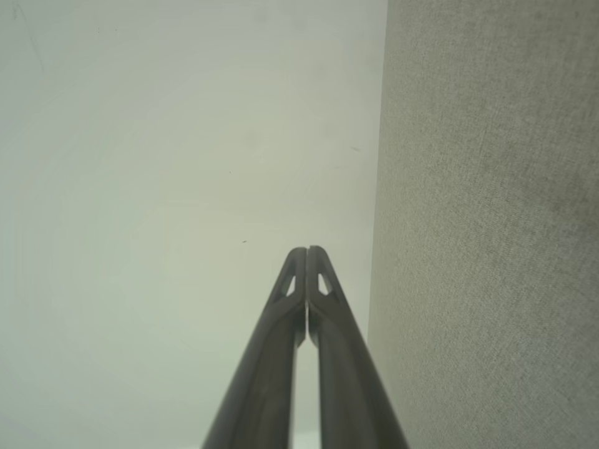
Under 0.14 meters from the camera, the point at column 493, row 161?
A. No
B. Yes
A
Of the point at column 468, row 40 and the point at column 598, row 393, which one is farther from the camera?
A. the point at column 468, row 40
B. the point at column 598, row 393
A
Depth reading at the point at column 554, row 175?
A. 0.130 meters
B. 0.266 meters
A
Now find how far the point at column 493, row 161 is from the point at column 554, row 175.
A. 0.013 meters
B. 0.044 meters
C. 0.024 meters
B
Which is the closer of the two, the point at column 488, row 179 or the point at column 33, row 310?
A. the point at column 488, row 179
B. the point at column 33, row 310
A
